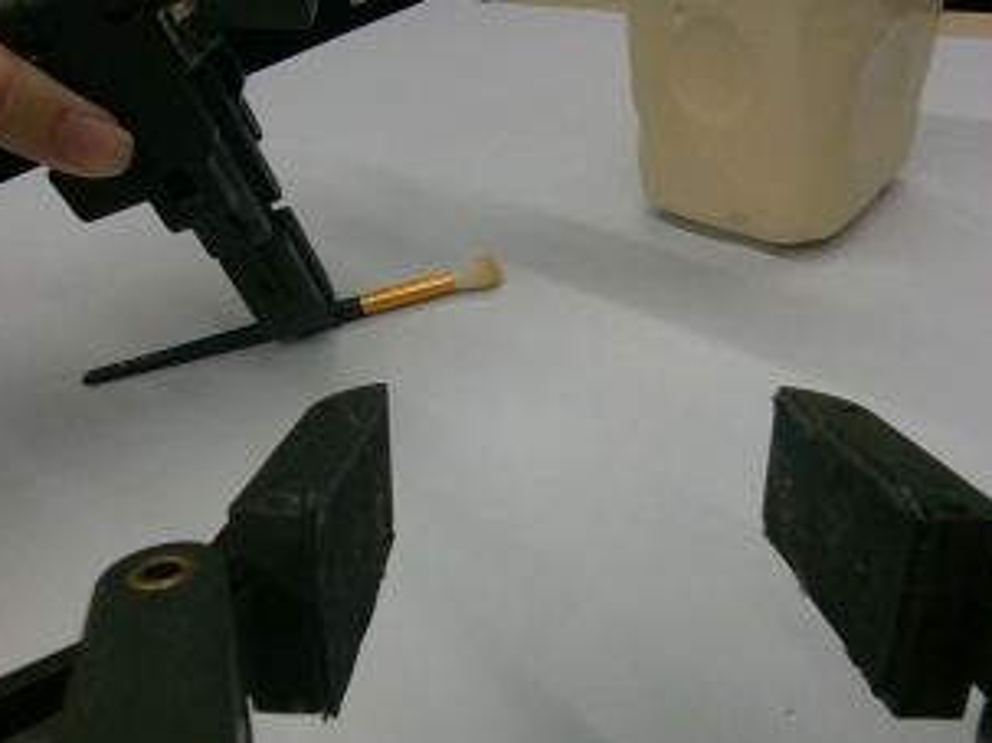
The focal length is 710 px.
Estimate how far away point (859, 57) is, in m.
0.202
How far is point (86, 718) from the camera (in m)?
0.049
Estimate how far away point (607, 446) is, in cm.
19.7
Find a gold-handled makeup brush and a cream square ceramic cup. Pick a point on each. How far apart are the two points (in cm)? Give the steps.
Gold-handled makeup brush: pixel (479, 273), depth ≈ 26.3 cm
Cream square ceramic cup: pixel (777, 83), depth ≈ 20.7 cm
Offset in the image plane ≈ 10.1 cm
Depth offset = 26.3 - 20.7 = 5.6 cm
Total distance = sqrt(offset in the image plane^2 + depth offset^2) = sqrt(10.1^2 + 5.6^2) = 11.5 cm
